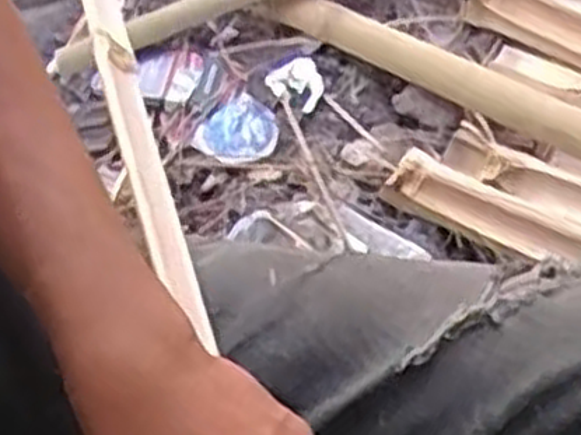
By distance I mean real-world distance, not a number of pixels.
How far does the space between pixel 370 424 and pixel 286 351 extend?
5.1 centimetres

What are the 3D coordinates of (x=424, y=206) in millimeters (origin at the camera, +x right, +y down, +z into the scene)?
(104, -9, 810)

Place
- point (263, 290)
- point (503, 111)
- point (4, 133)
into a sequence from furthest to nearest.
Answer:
1. point (503, 111)
2. point (263, 290)
3. point (4, 133)

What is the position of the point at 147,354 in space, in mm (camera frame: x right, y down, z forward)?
(-56, 54, 403)

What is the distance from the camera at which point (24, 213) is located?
42.0 cm

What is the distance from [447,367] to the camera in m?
0.463

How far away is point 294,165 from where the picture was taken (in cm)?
84.9

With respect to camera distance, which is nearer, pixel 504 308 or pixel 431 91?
pixel 504 308

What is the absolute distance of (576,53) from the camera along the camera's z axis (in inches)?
33.68

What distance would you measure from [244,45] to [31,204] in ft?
1.778

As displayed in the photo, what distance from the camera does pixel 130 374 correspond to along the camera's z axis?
1.311ft

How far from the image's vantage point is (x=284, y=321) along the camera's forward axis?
0.491 m

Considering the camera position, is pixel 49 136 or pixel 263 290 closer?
pixel 49 136

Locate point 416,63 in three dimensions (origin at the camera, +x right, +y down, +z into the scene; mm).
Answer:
(104, -127, 864)

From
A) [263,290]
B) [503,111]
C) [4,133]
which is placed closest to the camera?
[4,133]

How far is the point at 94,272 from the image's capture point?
1.351 feet

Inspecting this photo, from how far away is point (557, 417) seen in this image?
1.497ft

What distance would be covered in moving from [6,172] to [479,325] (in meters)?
0.219

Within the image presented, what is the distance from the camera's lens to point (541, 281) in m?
0.488

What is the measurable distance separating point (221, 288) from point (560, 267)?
0.162m

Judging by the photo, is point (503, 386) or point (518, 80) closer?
point (503, 386)

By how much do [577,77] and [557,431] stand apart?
1.495ft
